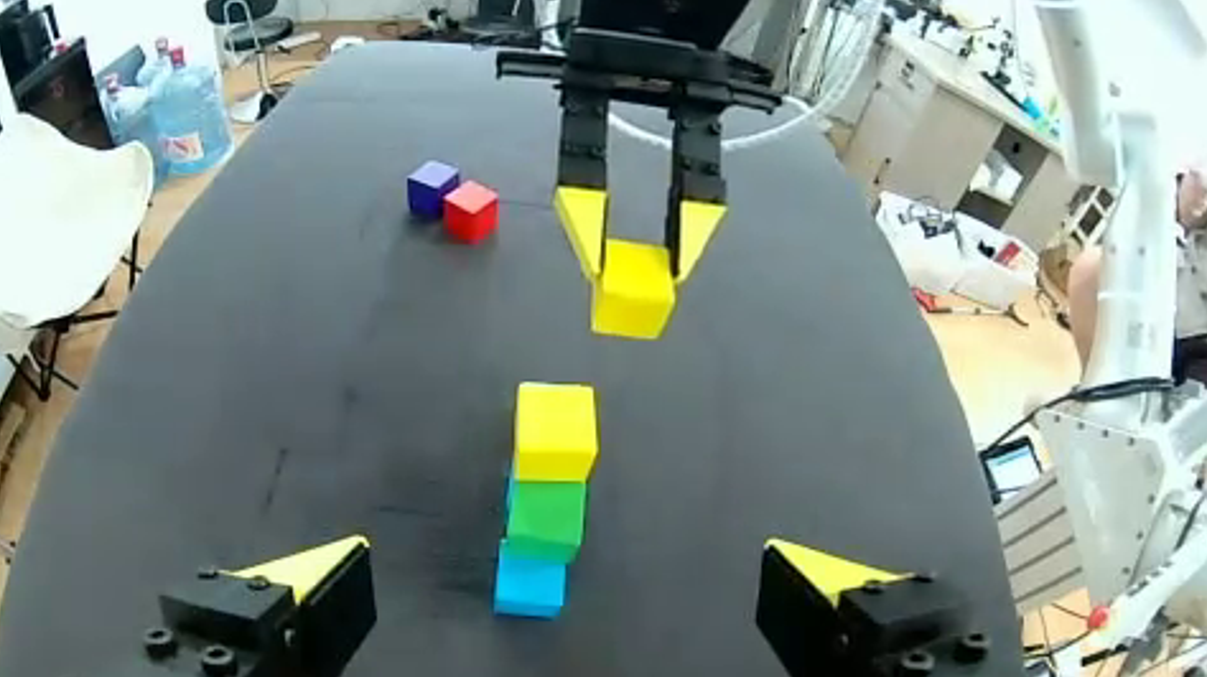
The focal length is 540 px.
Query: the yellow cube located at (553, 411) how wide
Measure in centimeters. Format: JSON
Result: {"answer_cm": 3.0}
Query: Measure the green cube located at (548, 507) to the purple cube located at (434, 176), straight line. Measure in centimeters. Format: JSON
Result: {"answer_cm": 28.3}
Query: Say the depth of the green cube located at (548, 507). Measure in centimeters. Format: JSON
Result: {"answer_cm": 21.6}
